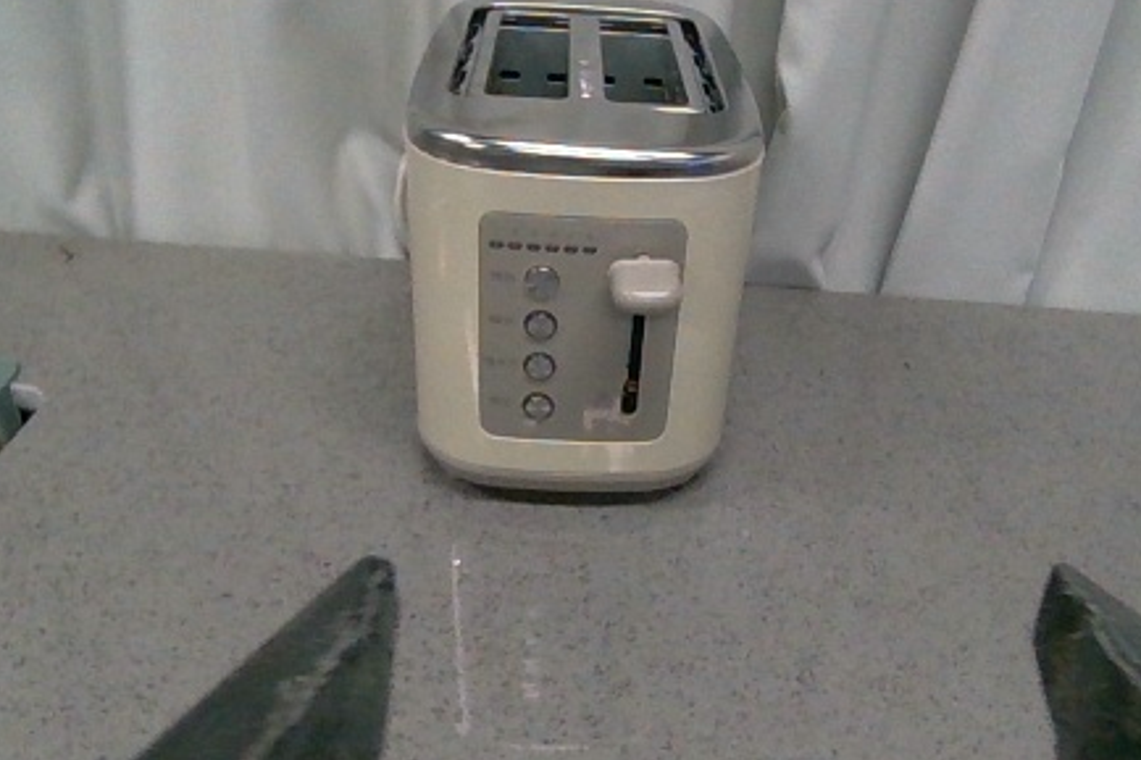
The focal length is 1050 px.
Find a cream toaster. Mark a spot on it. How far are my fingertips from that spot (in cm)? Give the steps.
Where the fingertips would meet: pixel (715, 592), depth ~ 10.2 cm
Cream toaster: pixel (532, 322), depth ~ 44.4 cm
Forward = object depth - fingertip depth = 44.4 - 10.2 = 34.2 cm
Right of the fingertips ~ -4.3 cm
Down from the fingertips ~ -5.2 cm
Distance = sqrt(forward**2 + right**2 + down**2) = sqrt(34.2**2 + (-4.3)**2 + (-5.2)**2) = 34.9 cm
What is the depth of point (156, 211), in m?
0.716
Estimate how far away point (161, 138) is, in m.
0.686
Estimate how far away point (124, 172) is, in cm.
70.8
